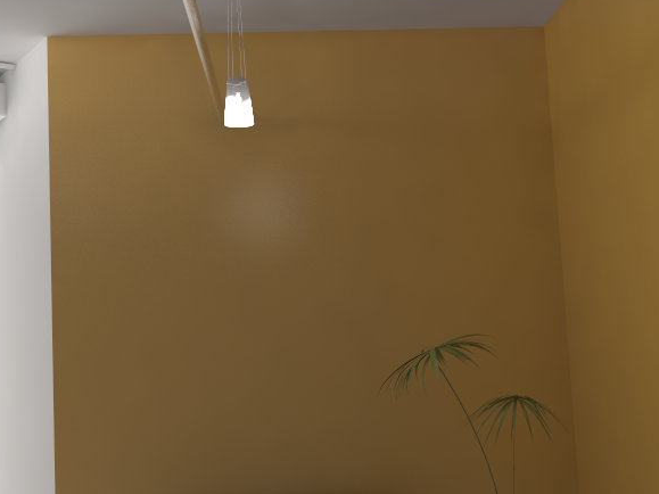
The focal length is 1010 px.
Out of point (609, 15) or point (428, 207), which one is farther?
point (428, 207)

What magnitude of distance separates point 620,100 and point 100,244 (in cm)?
409

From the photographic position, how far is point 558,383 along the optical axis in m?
8.05

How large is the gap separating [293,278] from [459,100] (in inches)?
78.5

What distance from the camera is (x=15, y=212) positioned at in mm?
8806

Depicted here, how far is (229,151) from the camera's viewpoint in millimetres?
8121

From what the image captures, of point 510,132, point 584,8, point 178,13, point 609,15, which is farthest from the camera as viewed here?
point 510,132

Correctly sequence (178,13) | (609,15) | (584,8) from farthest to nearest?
(178,13)
(584,8)
(609,15)

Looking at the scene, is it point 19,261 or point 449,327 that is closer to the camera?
point 449,327

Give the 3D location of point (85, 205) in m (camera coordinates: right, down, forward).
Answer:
(-1.89, -0.33, 8.03)

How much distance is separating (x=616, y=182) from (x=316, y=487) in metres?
3.29

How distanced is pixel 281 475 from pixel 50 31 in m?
3.89

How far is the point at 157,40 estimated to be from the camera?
8191mm

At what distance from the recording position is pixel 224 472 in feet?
25.8

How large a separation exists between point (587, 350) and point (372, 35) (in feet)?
10.1

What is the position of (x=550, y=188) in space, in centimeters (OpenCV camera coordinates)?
(182, -48, 820)

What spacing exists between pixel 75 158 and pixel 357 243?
2.31m

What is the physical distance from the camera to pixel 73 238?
801 centimetres

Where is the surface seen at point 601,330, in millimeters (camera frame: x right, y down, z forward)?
(1966, 606, 7188)

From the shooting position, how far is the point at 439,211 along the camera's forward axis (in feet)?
26.7

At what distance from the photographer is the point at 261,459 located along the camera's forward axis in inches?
311

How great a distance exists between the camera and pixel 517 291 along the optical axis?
26.6 feet
